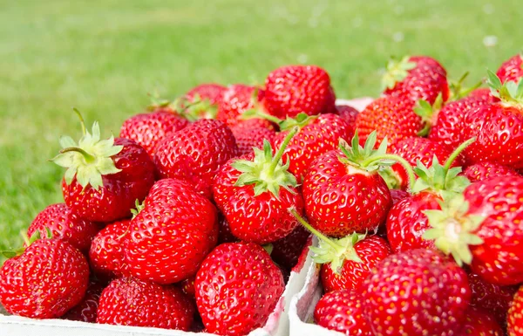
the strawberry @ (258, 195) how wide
3.3 cm
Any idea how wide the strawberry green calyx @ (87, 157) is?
2.5 cm
